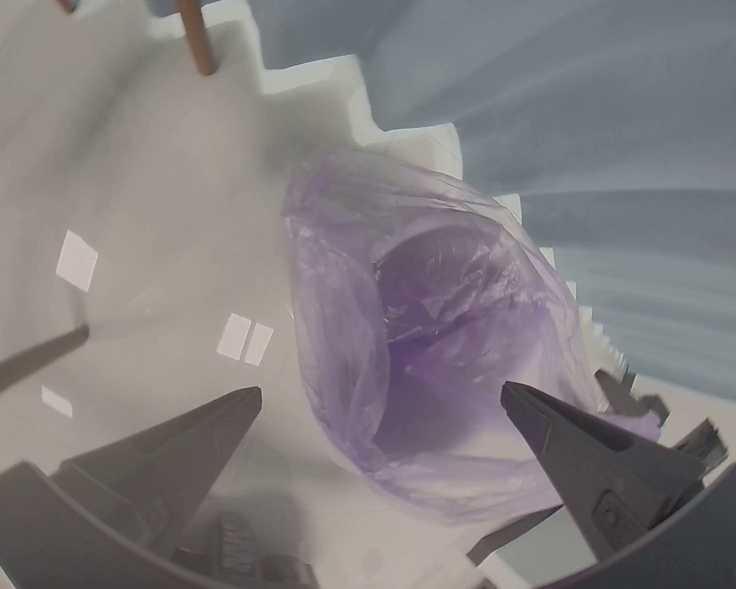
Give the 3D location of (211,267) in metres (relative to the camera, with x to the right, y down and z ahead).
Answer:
(-0.212, -0.032, 0.319)

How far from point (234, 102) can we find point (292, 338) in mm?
355

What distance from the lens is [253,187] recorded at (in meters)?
0.318

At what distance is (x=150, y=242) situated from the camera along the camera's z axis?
277mm

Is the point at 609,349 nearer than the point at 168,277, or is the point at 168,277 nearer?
the point at 168,277

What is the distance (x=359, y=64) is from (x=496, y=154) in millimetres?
248

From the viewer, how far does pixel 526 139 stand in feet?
0.904

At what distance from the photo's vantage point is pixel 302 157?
334 mm

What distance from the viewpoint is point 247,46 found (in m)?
0.255

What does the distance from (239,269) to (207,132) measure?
0.195 meters

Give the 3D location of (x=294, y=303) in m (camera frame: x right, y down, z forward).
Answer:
(-0.109, 0.014, 0.378)

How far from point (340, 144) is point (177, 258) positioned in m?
0.285

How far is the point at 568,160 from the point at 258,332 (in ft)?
1.560

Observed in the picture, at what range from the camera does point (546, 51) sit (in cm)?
14.2

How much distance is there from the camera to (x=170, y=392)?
0.321 m

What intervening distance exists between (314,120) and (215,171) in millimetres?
161

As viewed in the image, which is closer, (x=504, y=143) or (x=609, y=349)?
(x=504, y=143)

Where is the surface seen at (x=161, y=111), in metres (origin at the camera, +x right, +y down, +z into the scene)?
(-0.286, -0.237, 0.239)

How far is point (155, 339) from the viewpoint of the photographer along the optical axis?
302 millimetres

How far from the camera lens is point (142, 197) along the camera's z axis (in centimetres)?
26.0

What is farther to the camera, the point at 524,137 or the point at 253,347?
the point at 253,347
